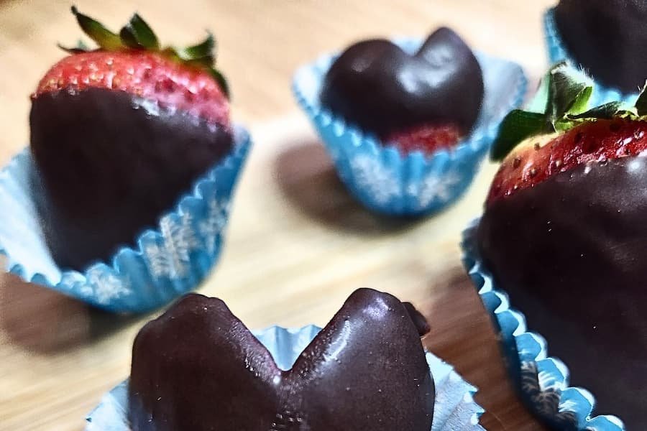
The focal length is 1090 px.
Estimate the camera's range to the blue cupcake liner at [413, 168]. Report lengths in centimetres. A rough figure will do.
21
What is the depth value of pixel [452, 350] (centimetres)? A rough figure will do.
19
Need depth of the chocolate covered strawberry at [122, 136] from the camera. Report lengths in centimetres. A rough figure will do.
19
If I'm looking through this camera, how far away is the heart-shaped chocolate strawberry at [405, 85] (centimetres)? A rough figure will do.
21
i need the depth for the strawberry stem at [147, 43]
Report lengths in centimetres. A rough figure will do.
19
